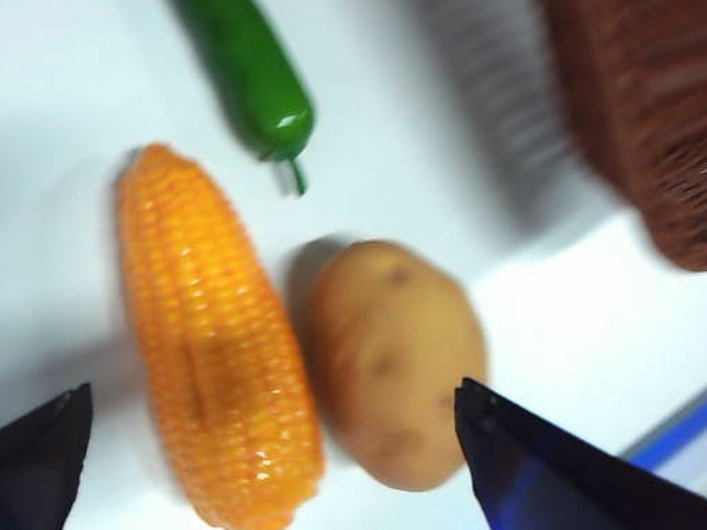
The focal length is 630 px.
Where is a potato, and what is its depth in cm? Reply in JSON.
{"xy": [397, 340], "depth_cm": 21.2}
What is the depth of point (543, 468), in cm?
9.8
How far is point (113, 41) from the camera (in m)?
0.257
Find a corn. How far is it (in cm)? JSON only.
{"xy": [220, 351], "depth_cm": 19.5}
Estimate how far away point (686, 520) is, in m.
0.077
